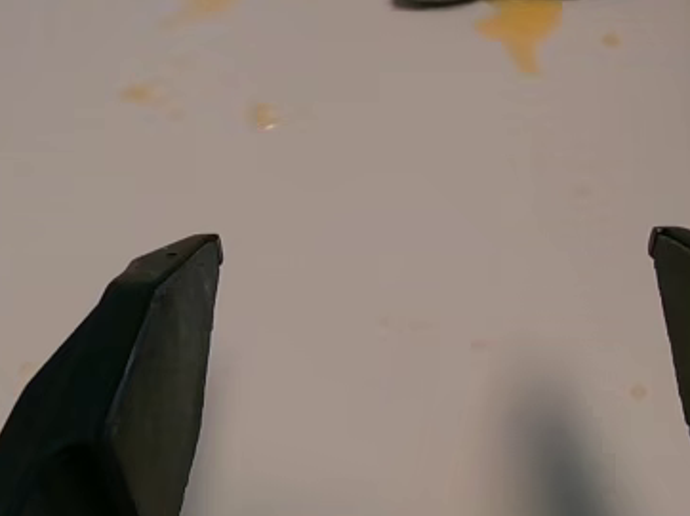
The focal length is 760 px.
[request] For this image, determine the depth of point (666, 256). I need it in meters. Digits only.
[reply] 0.120
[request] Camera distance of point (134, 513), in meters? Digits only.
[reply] 0.080
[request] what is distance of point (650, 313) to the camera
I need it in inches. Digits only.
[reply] 7.1
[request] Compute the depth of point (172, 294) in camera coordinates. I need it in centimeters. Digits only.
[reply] 9.8
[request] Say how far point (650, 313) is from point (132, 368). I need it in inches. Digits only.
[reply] 5.5
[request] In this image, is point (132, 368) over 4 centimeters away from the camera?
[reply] yes
